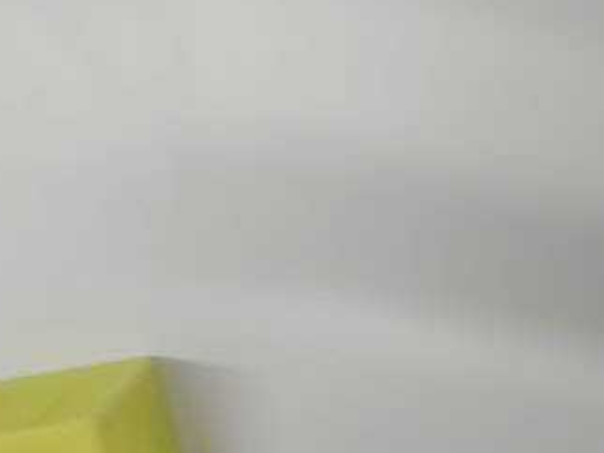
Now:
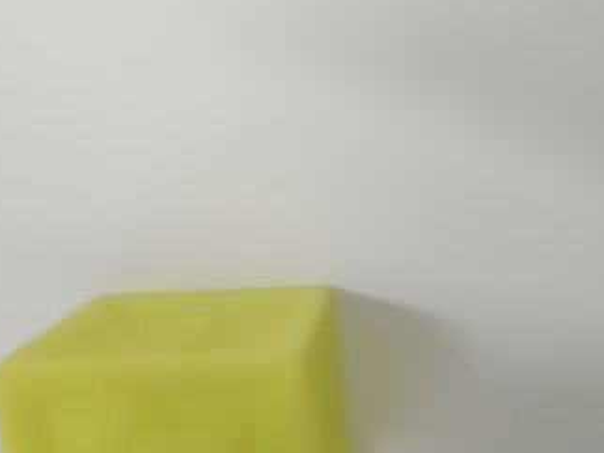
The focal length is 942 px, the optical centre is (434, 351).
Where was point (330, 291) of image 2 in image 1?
[151, 360]
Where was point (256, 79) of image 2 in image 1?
[70, 216]
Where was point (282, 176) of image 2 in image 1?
[102, 282]
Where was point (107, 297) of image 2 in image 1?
out of view
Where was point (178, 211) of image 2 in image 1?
[31, 317]
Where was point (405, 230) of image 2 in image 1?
[200, 310]
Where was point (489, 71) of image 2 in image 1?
[238, 190]
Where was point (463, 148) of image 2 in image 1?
[230, 246]
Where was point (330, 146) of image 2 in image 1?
[133, 257]
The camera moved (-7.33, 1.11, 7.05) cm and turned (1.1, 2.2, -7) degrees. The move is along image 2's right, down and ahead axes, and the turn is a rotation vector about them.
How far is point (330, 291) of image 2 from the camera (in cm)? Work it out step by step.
In image 1: (151, 360)
Lens distortion: small
Corrected for the turn = (151, 360) rotated by (-1.1, -2.2, 7) degrees = (111, 341)
Shift in x = 111 - 330 = -219 px
Pixels from centre = 111 - 434 = -323 px
Depth = (focal length * move right - pixels from centre * move ahead) / shift = (942 * (-7.33) - (-323) * 7.05) / (-219) = (-6904.86 - (-2277.15)) / (-219) = -4627.71 / (-219) = 21.1 cm
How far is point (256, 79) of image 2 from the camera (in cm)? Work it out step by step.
In image 1: (70, 216)
Lens distortion: small
Corrected for the turn = (70, 216) rotated by (-1.1, -2.2, 7) degrees = (47, 186)
Shift in x = 47 - 256 = -209 px
Pixels from centre = 47 - 434 = -387 px
Depth = (focal length * move right - pixels from centre * move ahead) / shift = (942 * (-7.33) - (-387) * 7.05) / (-209) = (-6904.86 - (-2728.35)) / (-209) = -4176.51 / (-209) = 20.0 cm
